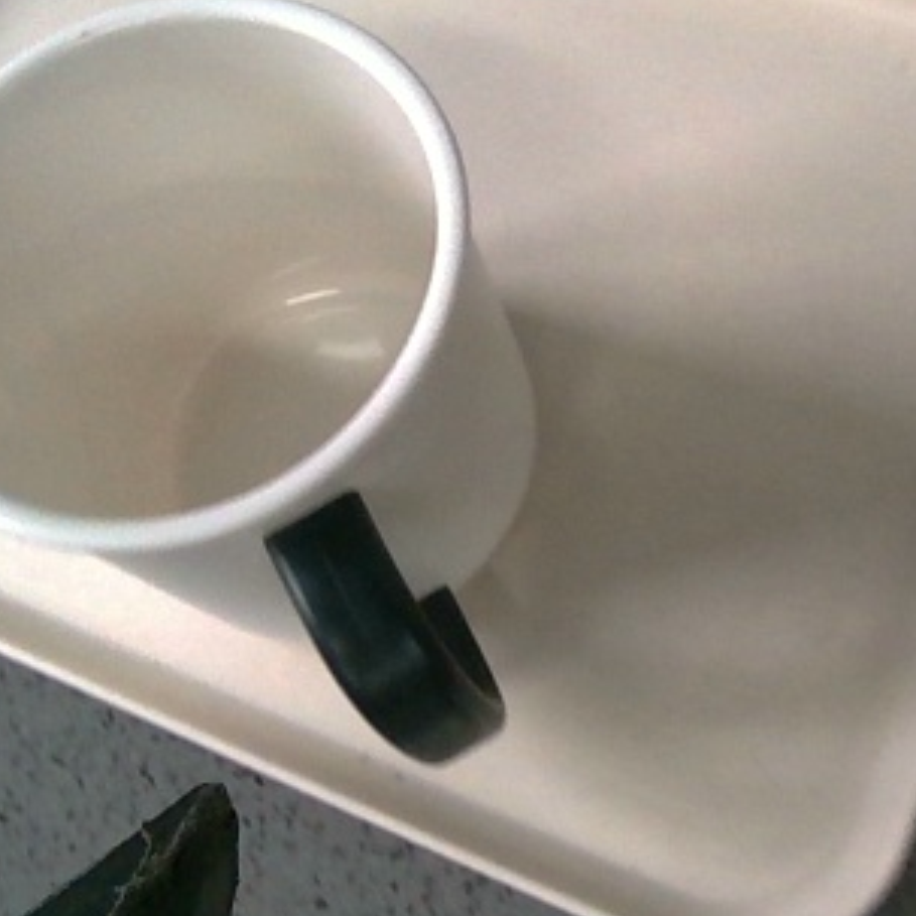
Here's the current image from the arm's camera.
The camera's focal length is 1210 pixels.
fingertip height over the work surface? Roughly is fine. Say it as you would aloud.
Thirteen centimetres.
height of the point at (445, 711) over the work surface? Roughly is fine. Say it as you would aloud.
Six centimetres.
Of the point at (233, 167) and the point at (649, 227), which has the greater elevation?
The point at (233, 167).
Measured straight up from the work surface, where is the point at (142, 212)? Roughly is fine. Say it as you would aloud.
Six centimetres.
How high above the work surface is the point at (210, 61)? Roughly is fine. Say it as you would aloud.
Eight centimetres.
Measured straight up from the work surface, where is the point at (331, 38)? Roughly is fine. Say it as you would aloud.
Nine centimetres.
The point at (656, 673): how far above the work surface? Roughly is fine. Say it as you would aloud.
Zero centimetres.
